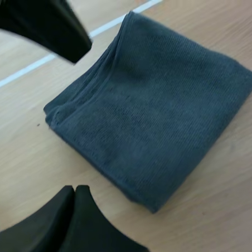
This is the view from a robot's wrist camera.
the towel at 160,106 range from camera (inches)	9.5
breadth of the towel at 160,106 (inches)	6.7
